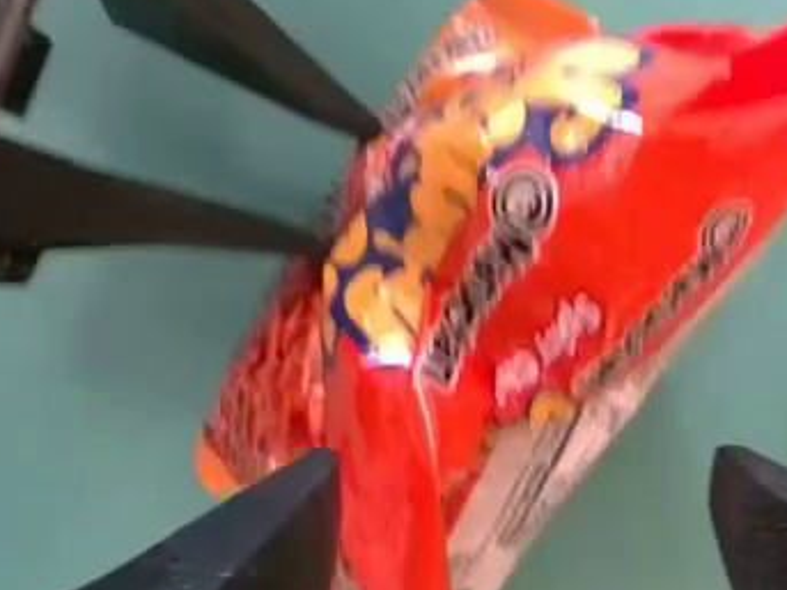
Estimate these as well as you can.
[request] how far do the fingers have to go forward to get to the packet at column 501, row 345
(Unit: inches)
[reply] 0.7
